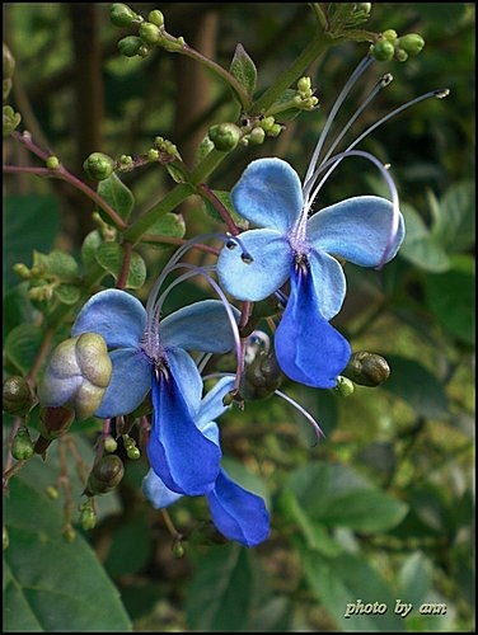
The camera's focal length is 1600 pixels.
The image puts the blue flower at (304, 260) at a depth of 0.232 m.
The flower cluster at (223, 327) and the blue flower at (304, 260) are 0.017 m apart.
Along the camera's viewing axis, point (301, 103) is 0.233 m out.
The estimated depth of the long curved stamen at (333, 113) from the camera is 0.248 m.
